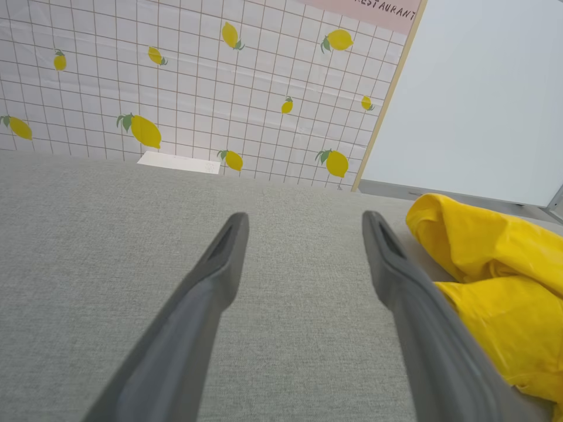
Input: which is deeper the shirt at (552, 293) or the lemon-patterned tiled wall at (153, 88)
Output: the lemon-patterned tiled wall
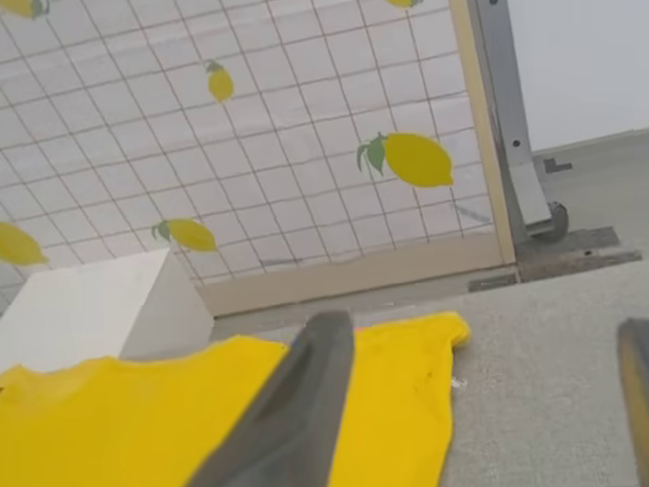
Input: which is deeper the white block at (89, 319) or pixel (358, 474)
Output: the white block at (89, 319)
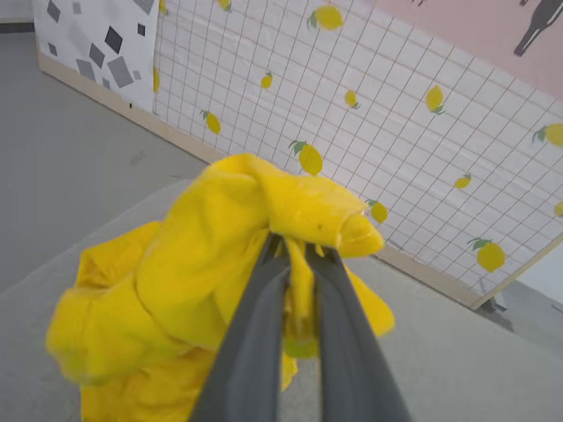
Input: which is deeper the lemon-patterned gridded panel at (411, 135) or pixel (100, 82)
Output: pixel (100, 82)
